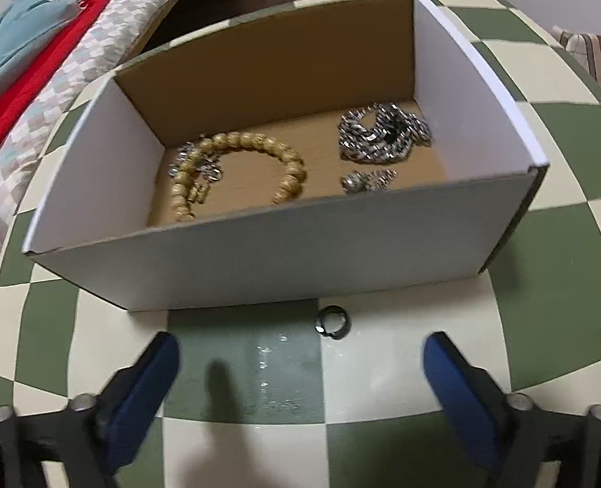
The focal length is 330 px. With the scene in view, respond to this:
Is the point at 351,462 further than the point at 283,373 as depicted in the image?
No

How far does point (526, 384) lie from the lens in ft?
0.315

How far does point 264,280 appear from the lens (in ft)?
0.374

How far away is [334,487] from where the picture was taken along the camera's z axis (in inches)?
3.81

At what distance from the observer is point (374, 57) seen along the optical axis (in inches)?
5.84

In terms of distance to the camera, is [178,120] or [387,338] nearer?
[387,338]

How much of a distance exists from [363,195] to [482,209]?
0.114ft

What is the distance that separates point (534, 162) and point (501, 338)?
76 mm

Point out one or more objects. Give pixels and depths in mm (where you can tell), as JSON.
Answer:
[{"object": "black ring", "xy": [332, 323]}, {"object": "bed", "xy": [6, 105]}, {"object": "white cardboard box", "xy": [276, 254], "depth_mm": 95}, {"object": "wooden bead bracelet", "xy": [245, 169]}, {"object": "heavy silver chain", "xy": [383, 134]}]

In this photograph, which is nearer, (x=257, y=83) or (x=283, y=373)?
(x=283, y=373)

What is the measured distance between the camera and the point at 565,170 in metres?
0.130

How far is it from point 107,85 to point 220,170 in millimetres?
85

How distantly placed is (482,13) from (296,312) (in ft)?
1.026

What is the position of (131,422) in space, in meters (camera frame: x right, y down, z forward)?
(-0.044, 0.047, 0.067)

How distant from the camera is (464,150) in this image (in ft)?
0.374

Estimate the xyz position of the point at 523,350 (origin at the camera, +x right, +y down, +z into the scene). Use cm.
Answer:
(8.9, 4.2, 10.2)

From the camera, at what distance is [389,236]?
0.087m

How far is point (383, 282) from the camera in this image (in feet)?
0.391
